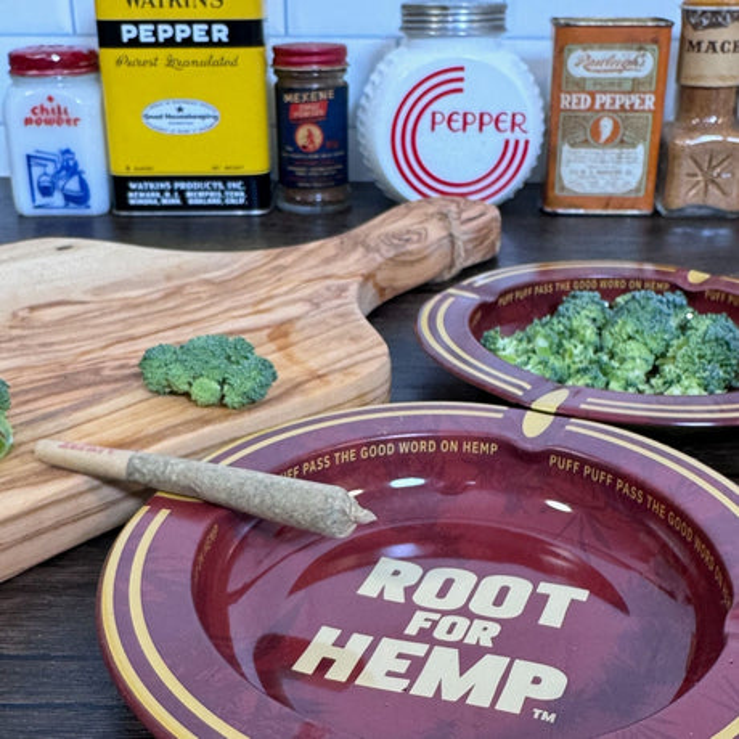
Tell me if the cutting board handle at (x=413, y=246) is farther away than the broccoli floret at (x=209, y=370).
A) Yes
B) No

A

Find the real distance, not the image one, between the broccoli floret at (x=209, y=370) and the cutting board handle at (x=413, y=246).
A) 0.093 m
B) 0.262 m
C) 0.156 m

C

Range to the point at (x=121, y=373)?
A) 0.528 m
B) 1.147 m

A

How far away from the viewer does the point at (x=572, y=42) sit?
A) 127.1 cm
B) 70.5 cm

B

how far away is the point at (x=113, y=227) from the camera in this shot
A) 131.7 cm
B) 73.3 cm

B

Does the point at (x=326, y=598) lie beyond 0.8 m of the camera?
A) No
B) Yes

A

